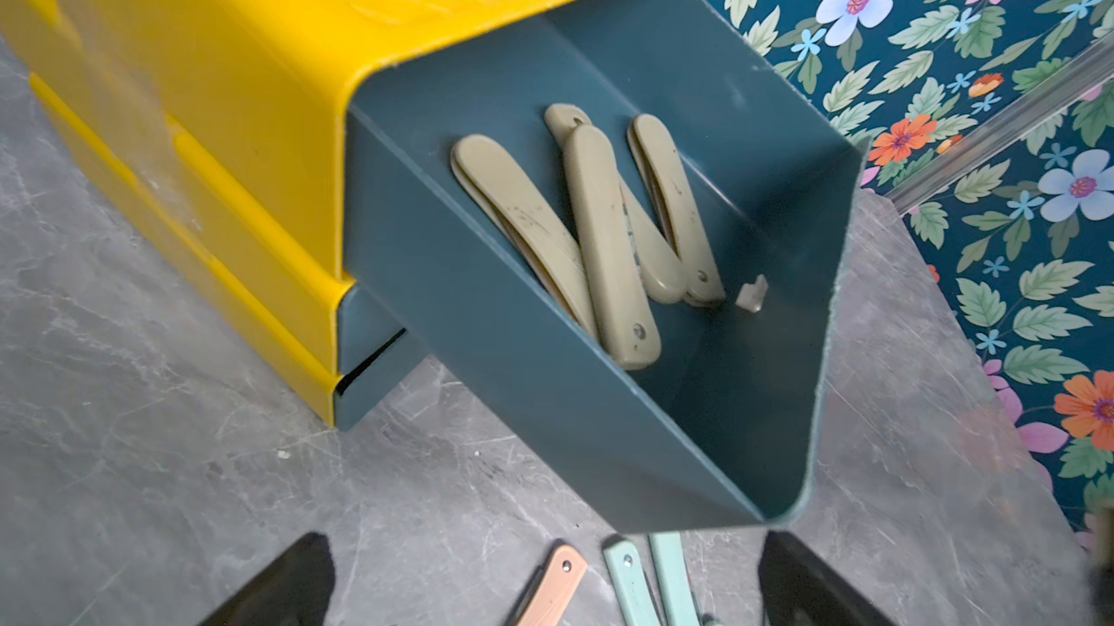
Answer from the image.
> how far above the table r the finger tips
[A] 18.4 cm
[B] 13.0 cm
A
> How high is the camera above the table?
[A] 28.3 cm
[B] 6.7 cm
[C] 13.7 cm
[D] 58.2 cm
A
